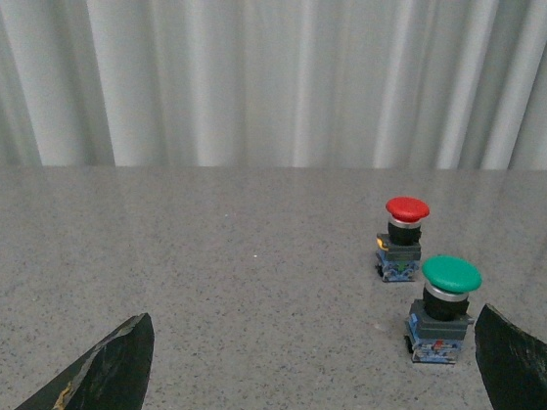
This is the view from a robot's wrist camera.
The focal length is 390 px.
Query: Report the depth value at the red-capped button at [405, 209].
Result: 13.5 inches
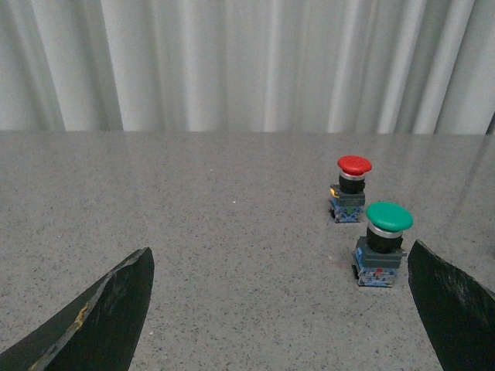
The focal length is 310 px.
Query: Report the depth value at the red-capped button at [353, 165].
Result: 13.5 inches
